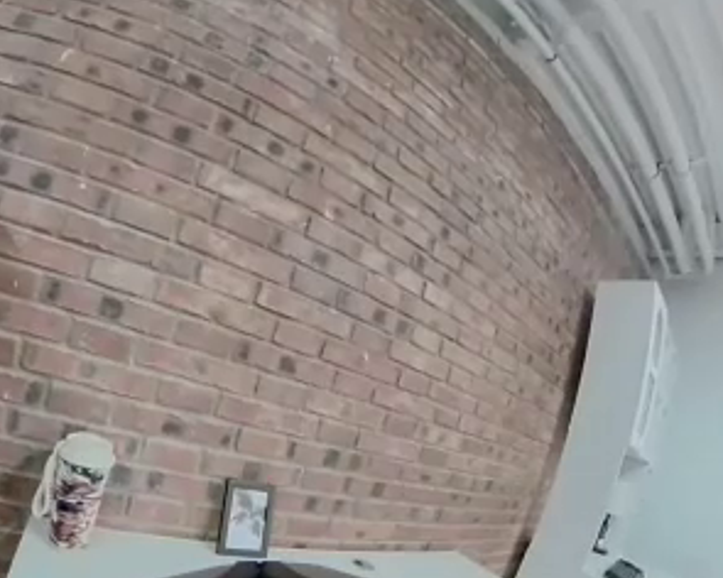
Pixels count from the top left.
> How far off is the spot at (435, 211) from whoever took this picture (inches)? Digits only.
39.9
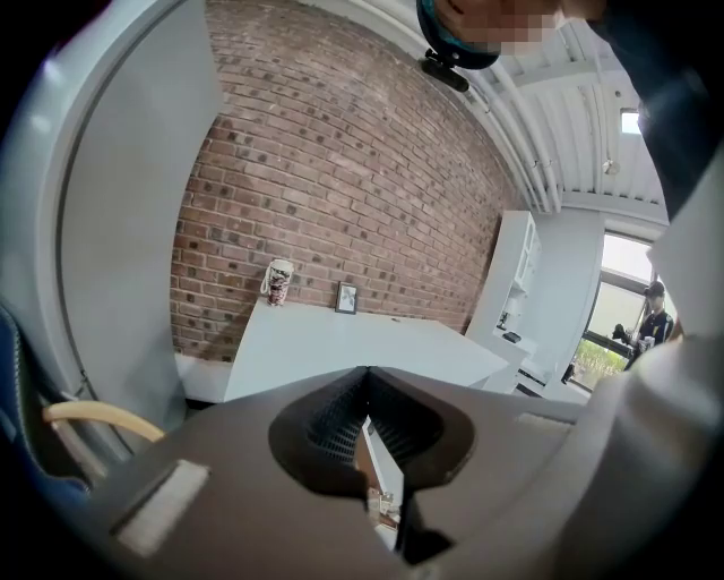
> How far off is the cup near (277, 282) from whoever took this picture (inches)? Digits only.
23.4
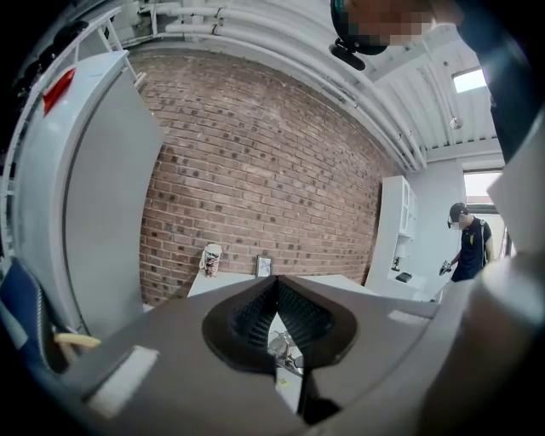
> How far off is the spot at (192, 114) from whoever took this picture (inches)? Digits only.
24.4
